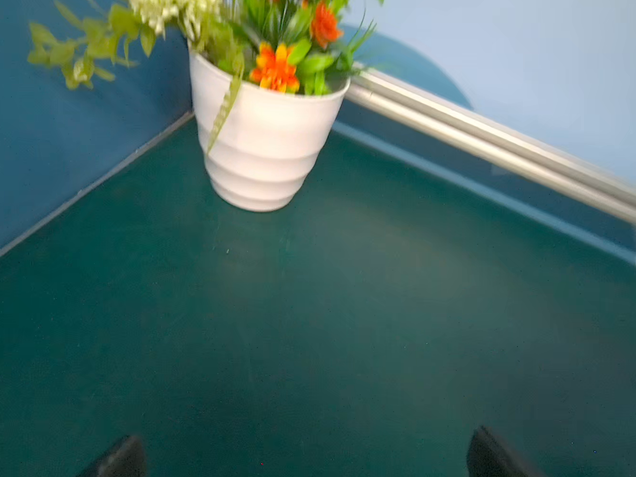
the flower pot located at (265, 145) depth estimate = 0.225m
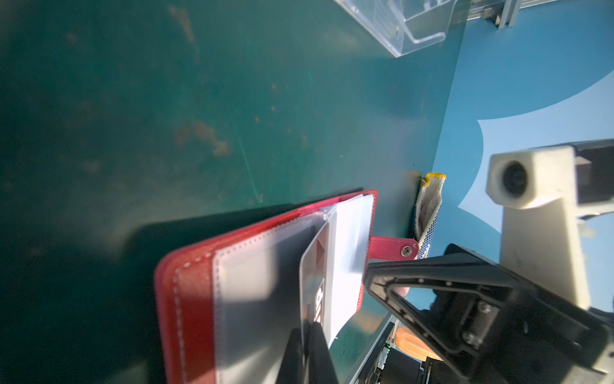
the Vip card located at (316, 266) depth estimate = 0.104m
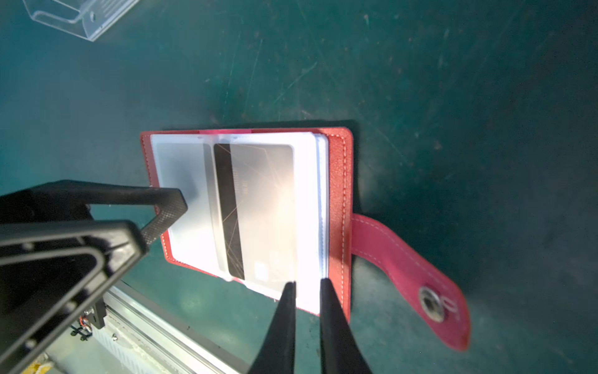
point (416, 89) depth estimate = 0.087m
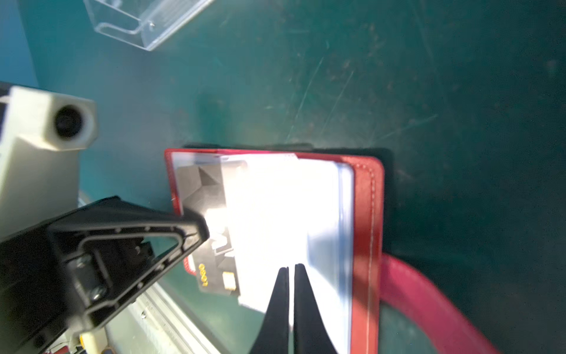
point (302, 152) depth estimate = 0.102m
